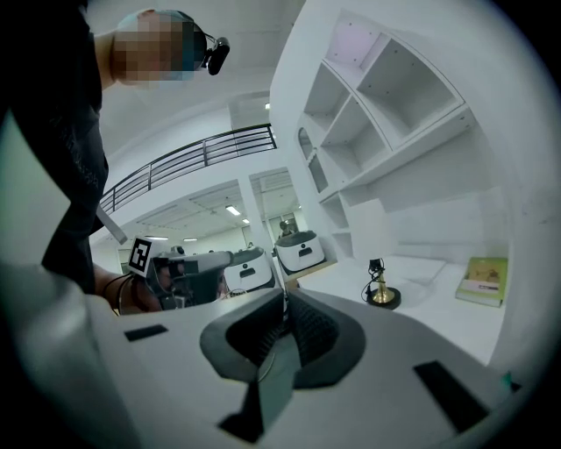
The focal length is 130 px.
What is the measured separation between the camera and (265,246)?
2.275 m

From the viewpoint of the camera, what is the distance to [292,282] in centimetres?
119.8

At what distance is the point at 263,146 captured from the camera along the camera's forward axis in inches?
106.83

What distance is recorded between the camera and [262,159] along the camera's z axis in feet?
8.087

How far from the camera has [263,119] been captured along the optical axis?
9.902 ft

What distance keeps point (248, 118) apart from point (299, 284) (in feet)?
13.151

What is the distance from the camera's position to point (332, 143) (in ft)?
2.470

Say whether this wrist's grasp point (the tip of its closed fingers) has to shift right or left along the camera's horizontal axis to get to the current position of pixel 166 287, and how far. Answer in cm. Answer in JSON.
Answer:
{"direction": "left", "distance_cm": 20.0}

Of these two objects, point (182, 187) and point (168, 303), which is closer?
point (168, 303)

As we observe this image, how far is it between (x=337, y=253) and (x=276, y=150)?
2.387 m

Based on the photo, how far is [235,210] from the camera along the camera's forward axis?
12.399ft

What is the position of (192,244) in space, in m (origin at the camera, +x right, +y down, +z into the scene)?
(-3.400, 0.839, 4.434)

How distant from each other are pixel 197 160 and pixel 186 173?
1.249 feet

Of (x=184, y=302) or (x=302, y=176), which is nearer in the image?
(x=184, y=302)

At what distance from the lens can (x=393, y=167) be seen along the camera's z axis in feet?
1.623

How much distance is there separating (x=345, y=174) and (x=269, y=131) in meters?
2.787

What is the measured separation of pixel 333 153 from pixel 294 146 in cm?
120.6

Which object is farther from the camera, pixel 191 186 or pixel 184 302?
pixel 191 186

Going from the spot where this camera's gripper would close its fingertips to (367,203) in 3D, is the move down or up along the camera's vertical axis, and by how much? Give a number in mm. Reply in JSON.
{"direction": "up", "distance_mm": 108}

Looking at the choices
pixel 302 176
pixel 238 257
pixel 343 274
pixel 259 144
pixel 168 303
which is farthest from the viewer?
pixel 259 144

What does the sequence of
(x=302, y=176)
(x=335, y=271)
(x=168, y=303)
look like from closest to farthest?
(x=168, y=303), (x=335, y=271), (x=302, y=176)

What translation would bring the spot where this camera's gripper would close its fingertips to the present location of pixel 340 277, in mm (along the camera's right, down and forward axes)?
(352, 274, 605)

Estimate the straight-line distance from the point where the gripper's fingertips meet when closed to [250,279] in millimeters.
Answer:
1351

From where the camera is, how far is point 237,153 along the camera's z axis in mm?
2637

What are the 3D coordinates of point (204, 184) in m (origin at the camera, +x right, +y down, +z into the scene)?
(-1.481, -0.720, 2.277)

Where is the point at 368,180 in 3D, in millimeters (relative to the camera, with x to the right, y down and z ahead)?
(490, -238, 654)

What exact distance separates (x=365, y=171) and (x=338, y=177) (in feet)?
0.847
